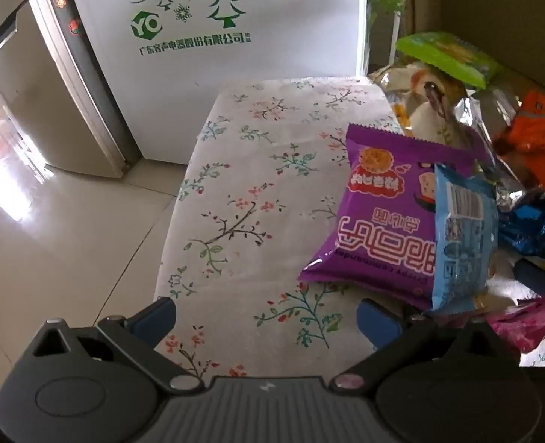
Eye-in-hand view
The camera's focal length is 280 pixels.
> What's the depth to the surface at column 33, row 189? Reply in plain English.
Roughly 770 mm from the viewpoint.
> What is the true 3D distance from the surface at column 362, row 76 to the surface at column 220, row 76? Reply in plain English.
Straight line: 224 mm.
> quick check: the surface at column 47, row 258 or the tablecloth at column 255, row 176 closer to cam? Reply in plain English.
That would be the tablecloth at column 255, row 176.
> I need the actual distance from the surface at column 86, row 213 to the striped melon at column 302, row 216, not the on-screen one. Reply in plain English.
This photo doesn't show any striped melon.
